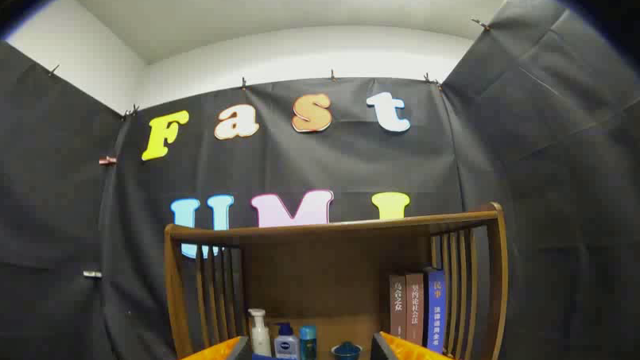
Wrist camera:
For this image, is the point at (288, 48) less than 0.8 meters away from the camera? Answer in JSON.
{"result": false}
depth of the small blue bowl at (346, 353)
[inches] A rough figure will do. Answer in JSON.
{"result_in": 18}
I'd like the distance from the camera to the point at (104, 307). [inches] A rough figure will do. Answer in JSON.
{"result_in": 30}
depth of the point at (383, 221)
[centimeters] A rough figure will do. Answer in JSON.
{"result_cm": 35}
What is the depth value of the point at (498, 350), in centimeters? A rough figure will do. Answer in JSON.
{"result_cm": 25}
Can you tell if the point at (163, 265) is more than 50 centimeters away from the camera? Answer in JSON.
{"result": true}
